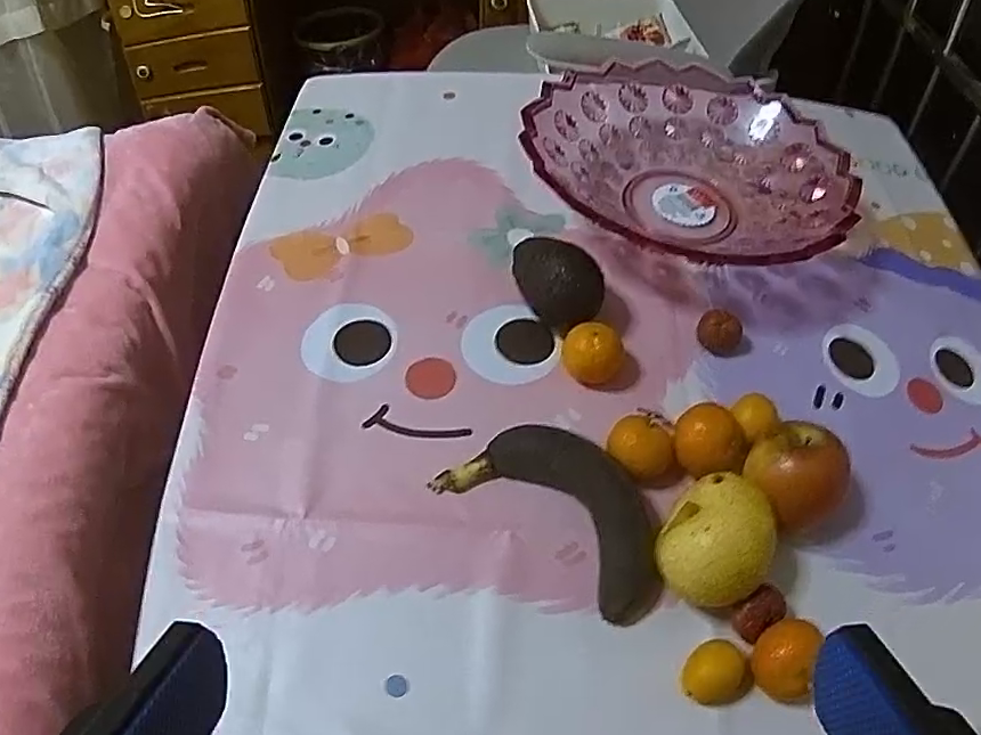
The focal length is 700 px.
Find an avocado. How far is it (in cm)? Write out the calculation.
Position in the image: (557, 278)
Edges: (523, 299), (593, 259)
Size in pixels = sqrt((593 - 523)**2 + (299 - 259)**2) = 81 px
Real size ~ 5.4 cm
Distance from the camera = focal length * real size / size in pixels = 700 * 5.4 / 81 = 46.7 cm
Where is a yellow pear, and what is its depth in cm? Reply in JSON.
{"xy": [716, 540], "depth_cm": 34.1}
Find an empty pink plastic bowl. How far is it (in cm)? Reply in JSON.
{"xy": [694, 176], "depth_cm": 58.2}
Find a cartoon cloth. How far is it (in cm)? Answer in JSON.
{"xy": [332, 572], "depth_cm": 38.9}
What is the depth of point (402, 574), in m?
0.39
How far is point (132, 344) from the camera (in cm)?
66.4
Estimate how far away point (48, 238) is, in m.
0.69
